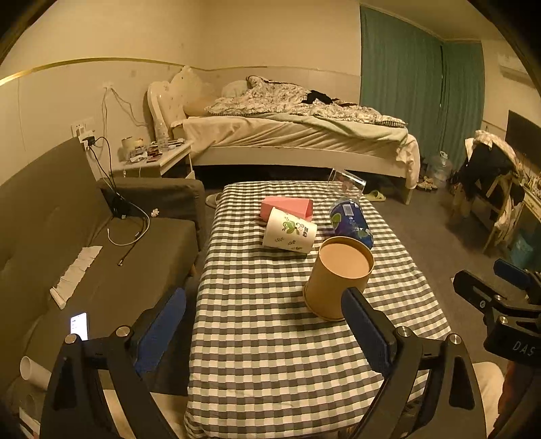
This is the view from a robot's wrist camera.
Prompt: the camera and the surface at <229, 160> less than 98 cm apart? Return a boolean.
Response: False

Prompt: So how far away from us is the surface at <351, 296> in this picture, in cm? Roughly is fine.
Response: About 10 cm.

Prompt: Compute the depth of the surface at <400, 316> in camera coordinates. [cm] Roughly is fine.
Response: Somewhere near 25 cm.

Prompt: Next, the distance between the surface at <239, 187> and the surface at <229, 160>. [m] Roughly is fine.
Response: Somewhere around 0.97 m.

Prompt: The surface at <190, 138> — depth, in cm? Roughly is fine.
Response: 135 cm or so.

